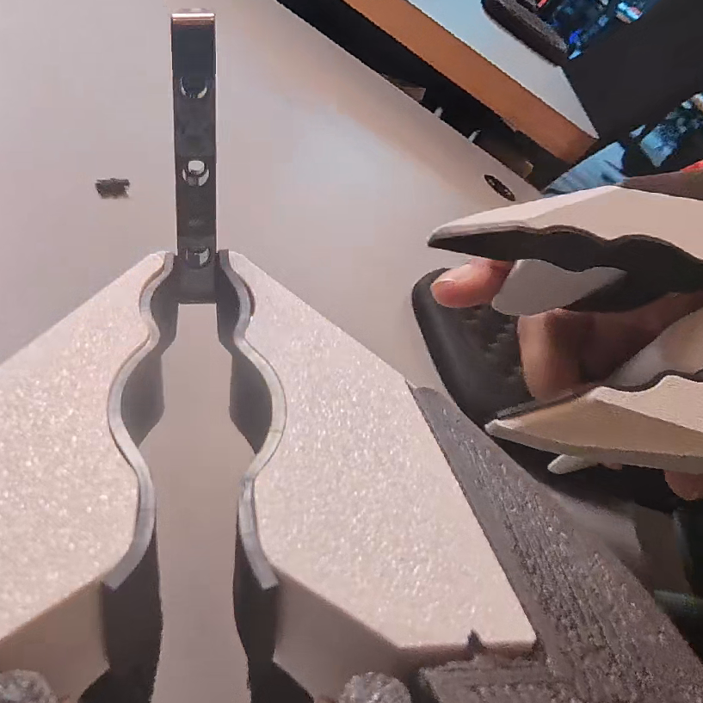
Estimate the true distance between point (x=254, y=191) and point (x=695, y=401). 23.2 centimetres.
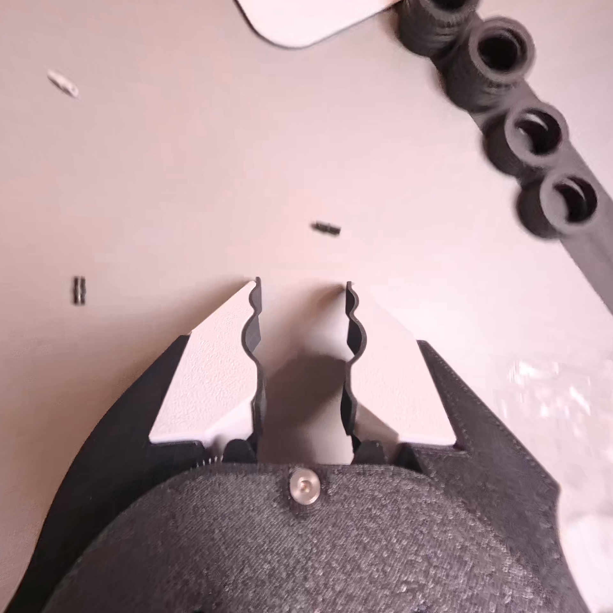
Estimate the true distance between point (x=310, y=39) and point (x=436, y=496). 24.0 centimetres.
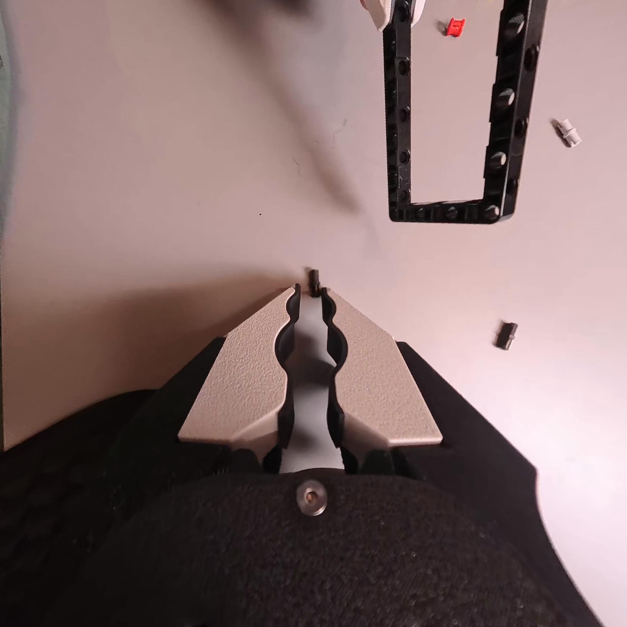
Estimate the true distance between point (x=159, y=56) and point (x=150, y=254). 12.7 centimetres.
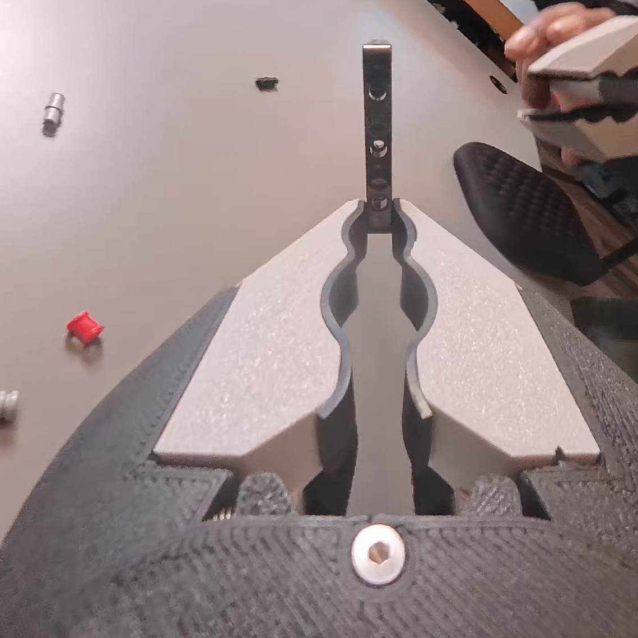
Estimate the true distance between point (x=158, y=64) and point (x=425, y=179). 19.2 centimetres.
